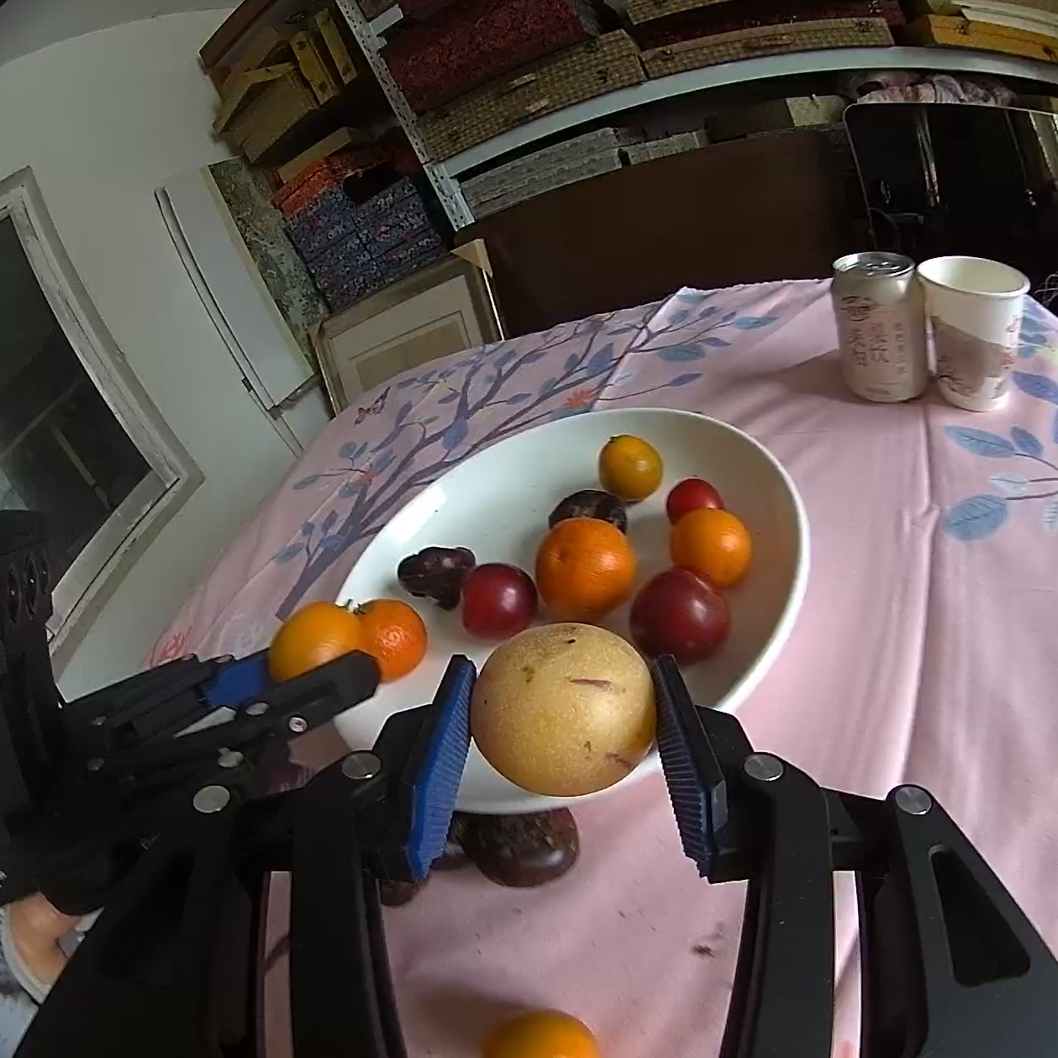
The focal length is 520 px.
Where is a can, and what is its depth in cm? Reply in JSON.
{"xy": [876, 289], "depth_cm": 23.9}
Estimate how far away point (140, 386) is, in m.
0.966
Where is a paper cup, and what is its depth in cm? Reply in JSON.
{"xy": [974, 297], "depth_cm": 19.2}
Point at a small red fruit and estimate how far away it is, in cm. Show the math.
Location: (694, 494)
Edge pixels: (666, 505), (715, 490)
Size in pixels = sqrt((715 - 666)^2 + (505 - 490)^2) = 51 px
Physical size ≈ 2.5 cm
Depth = focal length * physical size / size in pixels = 520 * 2.5 / 51 = 25.5 cm
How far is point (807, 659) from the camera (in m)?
0.193
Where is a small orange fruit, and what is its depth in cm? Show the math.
Location: (708, 539)
Edge pixels: (675, 524), (749, 563)
Size in pixels = sqrt((749 - 675)^2 + (563 - 524)^2) = 84 px
Physical size ≈ 3.7 cm
Depth = focal length * physical size / size in pixels = 520 * 3.7 / 84 = 22.9 cm
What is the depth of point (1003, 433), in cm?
21.9
